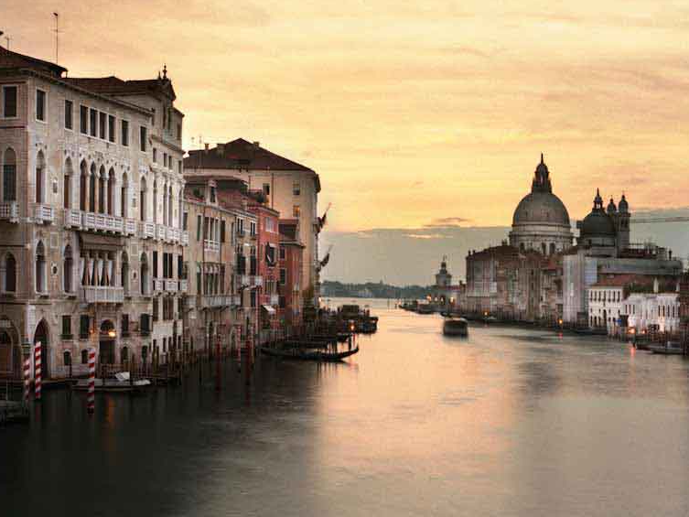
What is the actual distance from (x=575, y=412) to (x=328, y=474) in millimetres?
18931

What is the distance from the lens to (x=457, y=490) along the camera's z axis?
1119 inches

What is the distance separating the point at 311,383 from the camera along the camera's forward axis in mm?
56462

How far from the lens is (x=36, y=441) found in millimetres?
32638

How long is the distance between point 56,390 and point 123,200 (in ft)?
28.1

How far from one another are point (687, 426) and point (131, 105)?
23.6 m

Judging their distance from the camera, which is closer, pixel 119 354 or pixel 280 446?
pixel 280 446

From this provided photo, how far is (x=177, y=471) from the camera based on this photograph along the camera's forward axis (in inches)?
1149

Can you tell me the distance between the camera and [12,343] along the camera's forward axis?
43.7m

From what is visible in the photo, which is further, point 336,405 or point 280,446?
point 336,405

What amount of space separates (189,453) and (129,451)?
145 cm

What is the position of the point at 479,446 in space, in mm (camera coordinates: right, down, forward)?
(3651, 5081, 36287)

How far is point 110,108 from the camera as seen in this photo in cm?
4868

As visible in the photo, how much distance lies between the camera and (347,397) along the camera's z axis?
1978 inches

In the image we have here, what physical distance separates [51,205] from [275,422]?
36.4 ft

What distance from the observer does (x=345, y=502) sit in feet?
86.2

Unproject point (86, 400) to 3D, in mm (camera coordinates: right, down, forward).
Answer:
(-8256, 4515, 42400)

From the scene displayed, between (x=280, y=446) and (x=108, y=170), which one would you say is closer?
(x=280, y=446)

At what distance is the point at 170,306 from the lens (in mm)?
56603

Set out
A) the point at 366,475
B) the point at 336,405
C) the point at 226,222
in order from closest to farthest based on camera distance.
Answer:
the point at 366,475 → the point at 336,405 → the point at 226,222

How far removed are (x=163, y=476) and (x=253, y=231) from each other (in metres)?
49.4

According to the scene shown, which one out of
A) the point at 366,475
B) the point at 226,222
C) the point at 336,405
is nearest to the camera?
the point at 366,475

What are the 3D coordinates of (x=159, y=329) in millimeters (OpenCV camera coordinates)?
(-7687, 2944, 54962)
